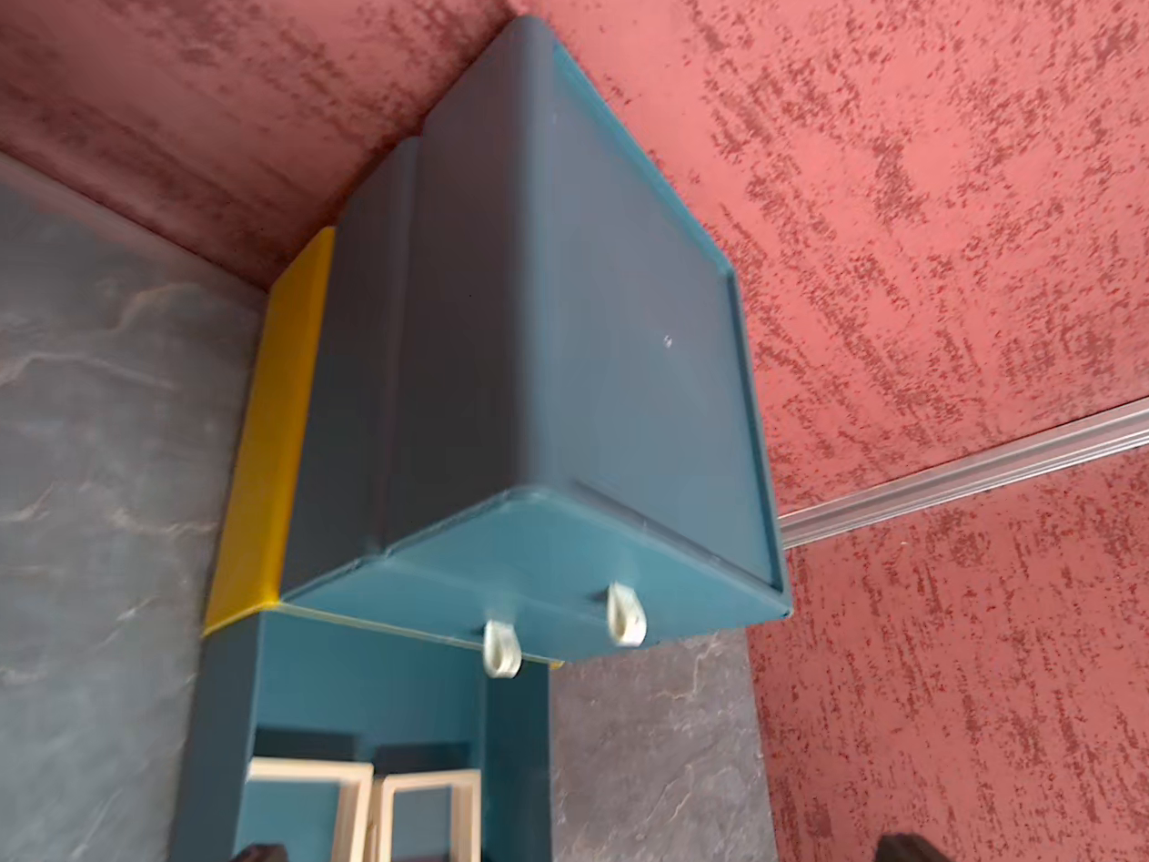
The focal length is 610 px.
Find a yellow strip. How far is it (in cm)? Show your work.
Pixel: (266, 471)
Opposite edges: (240, 617), (314, 237)
Size in the image = √((314 − 240)² + (617 − 237)²) = 387 px
Physical size ≈ 19.7 cm
Distance = focal length × physical size ÷ size in the image = 610 × 19.7 ÷ 387 = 31.1 cm
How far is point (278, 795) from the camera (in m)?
0.31
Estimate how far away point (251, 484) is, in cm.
29.9
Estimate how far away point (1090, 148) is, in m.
0.34
